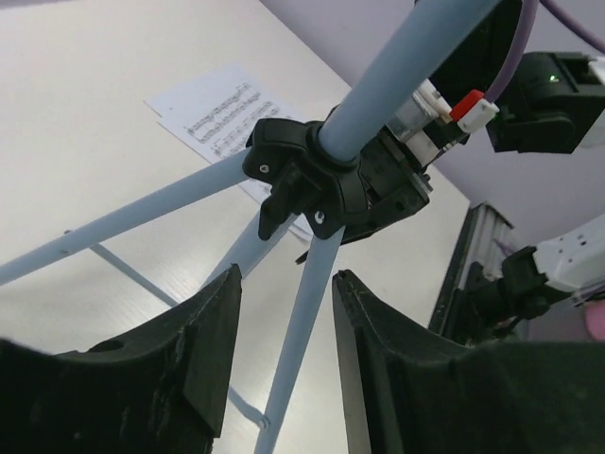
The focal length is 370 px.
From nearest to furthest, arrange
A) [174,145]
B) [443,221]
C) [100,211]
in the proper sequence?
[100,211] < [174,145] < [443,221]

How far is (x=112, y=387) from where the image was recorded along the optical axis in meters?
0.049

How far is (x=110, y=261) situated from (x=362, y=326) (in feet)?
1.161

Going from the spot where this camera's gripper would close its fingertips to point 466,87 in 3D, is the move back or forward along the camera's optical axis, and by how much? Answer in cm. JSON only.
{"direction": "forward", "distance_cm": 13.8}

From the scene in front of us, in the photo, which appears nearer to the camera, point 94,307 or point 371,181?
point 371,181

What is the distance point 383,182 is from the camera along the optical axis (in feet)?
0.905

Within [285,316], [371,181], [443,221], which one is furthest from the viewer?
[443,221]

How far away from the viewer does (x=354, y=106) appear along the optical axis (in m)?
0.146

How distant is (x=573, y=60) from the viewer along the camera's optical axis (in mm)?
303

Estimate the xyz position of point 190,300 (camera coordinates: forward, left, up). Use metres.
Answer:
(0.107, 0.033, -0.020)

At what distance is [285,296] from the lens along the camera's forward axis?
1.492ft

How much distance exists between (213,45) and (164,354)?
67.2 cm

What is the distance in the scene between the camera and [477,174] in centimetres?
81.1

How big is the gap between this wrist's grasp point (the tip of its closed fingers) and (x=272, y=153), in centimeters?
5.3

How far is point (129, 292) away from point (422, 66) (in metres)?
0.342

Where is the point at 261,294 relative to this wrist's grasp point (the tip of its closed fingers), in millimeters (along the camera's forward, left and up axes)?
(290, 45, -56)

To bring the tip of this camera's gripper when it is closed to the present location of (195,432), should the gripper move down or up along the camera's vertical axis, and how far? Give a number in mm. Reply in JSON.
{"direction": "down", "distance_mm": 28}

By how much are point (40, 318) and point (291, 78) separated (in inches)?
22.35

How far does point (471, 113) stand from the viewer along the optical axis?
20.0cm

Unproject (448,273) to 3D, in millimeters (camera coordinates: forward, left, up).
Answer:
(646, -251, -74)

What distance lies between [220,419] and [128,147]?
420mm

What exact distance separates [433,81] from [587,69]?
135 millimetres

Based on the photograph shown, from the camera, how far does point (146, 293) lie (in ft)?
1.229

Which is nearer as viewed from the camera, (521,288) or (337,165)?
(337,165)

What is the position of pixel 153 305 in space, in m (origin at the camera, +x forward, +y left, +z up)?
(0.372, 0.153, -0.075)

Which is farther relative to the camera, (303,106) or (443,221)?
(443,221)

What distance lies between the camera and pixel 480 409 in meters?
0.037
